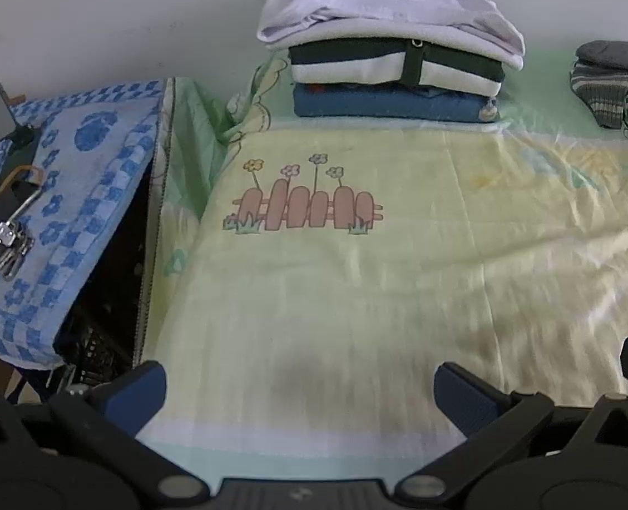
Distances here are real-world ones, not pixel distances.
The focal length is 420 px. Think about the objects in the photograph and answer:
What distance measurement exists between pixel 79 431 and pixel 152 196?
454 mm

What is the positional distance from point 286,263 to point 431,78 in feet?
0.77

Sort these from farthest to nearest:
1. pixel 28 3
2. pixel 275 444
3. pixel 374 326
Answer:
pixel 28 3 → pixel 374 326 → pixel 275 444

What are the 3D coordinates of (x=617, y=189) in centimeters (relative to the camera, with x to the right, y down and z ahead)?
(32.4, -7.2, 35.1)

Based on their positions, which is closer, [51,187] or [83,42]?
[51,187]

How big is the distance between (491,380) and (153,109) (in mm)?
509

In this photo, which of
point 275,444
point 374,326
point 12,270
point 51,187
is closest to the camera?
point 275,444

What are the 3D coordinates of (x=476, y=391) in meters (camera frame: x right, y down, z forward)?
(0.048, 0.040, 0.111)

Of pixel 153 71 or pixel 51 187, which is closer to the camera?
pixel 51 187

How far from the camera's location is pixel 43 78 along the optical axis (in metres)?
0.63

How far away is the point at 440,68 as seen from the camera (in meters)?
0.36

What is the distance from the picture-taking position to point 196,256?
1.086ft

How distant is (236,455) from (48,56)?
76.2cm

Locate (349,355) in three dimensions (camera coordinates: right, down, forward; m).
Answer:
(0.023, 0.066, 0.268)

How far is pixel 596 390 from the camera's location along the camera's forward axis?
232 millimetres

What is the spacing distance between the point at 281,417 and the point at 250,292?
0.10 metres

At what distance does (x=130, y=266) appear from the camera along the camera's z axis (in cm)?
50.5

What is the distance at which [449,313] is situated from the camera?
0.28 meters

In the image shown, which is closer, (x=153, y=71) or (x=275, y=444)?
(x=275, y=444)

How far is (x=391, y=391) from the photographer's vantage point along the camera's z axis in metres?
0.25

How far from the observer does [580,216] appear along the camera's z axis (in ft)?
1.09

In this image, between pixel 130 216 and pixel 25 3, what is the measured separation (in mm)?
489

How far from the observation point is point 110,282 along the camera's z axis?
1.631 ft
